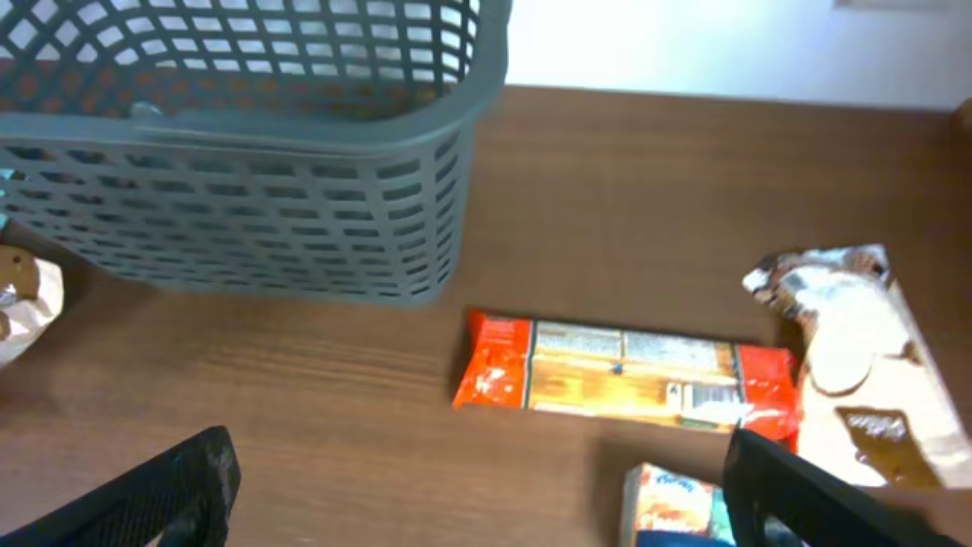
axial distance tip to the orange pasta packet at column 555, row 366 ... 11.3 inches
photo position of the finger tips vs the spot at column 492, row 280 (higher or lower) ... lower
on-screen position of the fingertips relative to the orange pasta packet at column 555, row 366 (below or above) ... below
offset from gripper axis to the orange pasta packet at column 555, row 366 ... right by 2.5 inches; down by 7.2 inches
